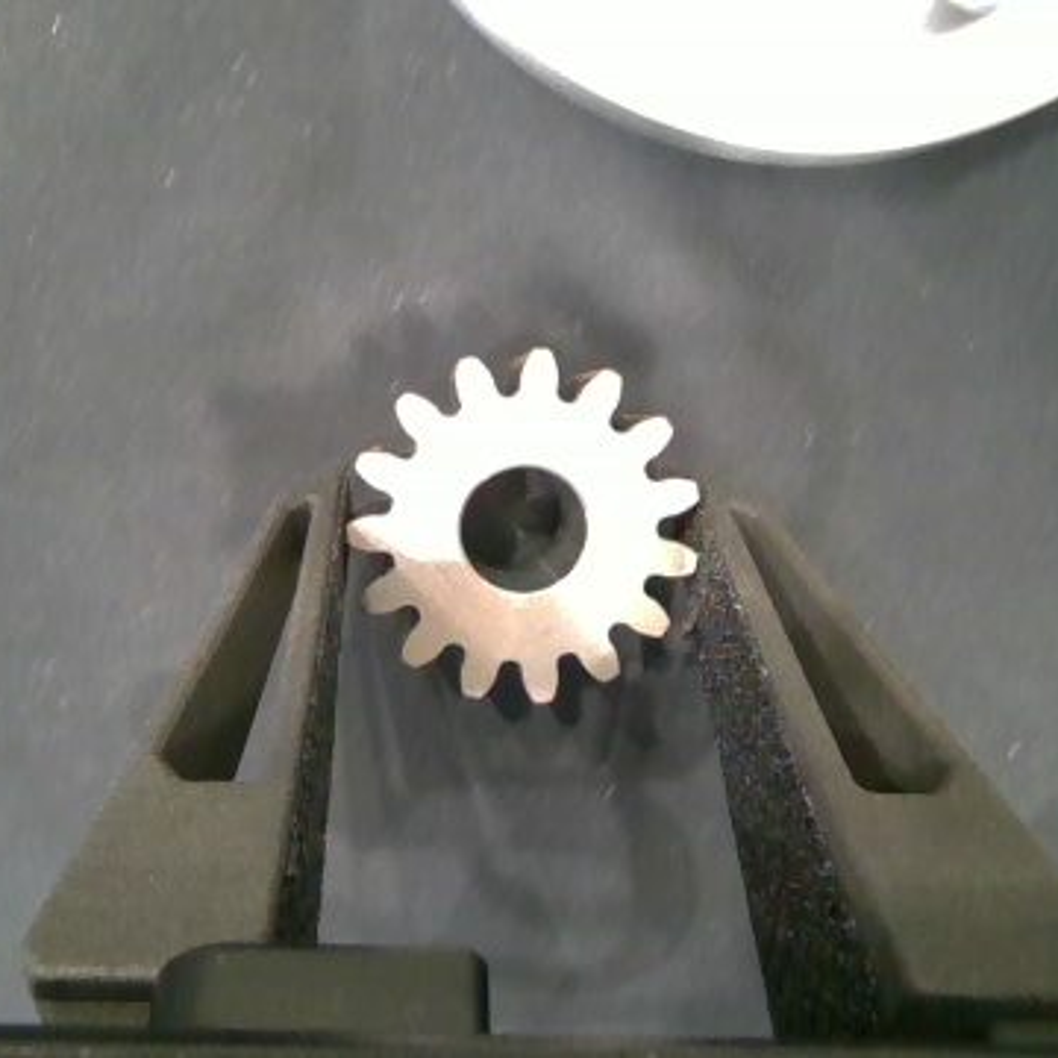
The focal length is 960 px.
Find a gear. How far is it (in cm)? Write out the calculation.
Location: (527, 612)
Endpoints: (517, 670), (531, 353)
Size in the image = √((531 - 517)² + (670 - 353)²) = 317 px
Actual size ≈ 4.0 cm
Depth = focal length × actual size / size in the image = 960 × 4.0 / 317 = 12.1 cm
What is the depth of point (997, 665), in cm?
14.3
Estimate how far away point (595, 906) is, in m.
0.146
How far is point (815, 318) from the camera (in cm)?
13.5
